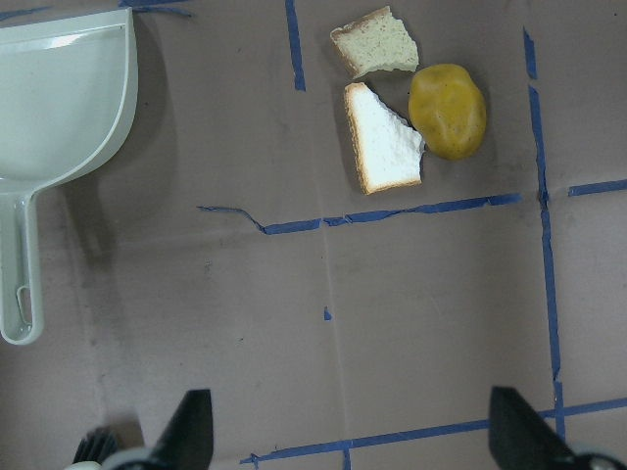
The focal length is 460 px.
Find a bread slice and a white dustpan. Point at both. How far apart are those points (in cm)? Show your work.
Bread slice: at (388, 147), depth: about 44.9 cm
White dustpan: at (69, 75), depth: about 44.3 cm
Difference in the image plane: about 31.9 cm
Depth difference = 44.9 - 44.3 = 0.6 cm
Straight-line distance = sqrt(difference in the image plane^2 + depth difference^2) = sqrt(31.9^2 + 0.6^2) = 31.9 cm
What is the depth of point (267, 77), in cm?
45.4
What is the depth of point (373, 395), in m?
0.48
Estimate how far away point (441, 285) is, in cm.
47.9
